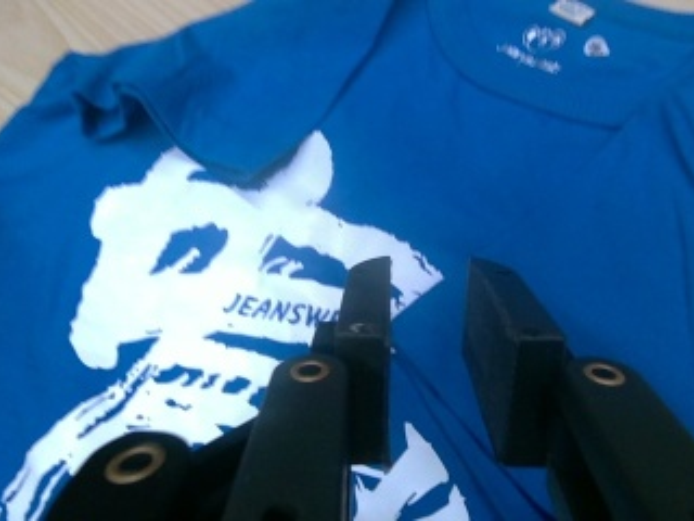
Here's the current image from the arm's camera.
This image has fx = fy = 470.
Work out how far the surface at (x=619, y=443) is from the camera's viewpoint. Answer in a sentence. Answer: The z-distance from the camera to the surface at (x=619, y=443) is 2.0 in.
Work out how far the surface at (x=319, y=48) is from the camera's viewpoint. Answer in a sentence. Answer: The z-distance from the camera to the surface at (x=319, y=48) is 7.8 in.
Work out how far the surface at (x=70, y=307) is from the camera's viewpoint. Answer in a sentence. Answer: The z-distance from the camera to the surface at (x=70, y=307) is 7.3 in.
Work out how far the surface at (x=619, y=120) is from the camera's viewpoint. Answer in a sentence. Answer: The z-distance from the camera to the surface at (x=619, y=120) is 6.3 in.
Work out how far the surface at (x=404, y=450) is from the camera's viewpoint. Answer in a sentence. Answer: The z-distance from the camera to the surface at (x=404, y=450) is 5.5 in.
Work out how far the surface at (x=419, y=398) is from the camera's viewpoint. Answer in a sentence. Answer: The z-distance from the camera to the surface at (x=419, y=398) is 5.7 in.
